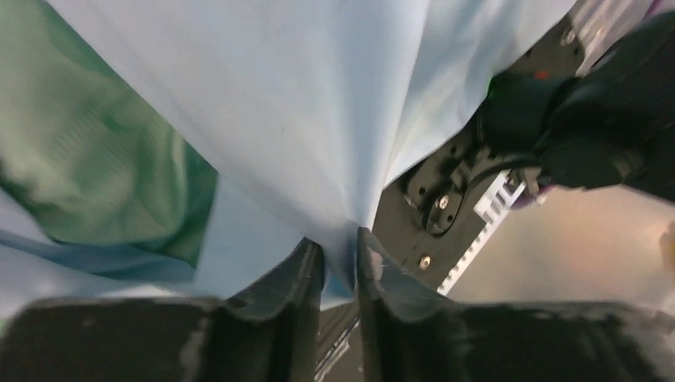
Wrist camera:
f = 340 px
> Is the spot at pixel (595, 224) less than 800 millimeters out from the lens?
yep
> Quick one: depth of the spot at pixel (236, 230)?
approx. 196 millimeters
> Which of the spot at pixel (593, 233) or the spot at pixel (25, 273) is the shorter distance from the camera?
the spot at pixel (25, 273)
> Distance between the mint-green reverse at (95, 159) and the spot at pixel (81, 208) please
approx. 25 millimeters
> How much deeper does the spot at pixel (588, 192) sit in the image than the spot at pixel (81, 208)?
approx. 194 millimeters
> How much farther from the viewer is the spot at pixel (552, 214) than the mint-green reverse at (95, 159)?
approx. 184 millimeters
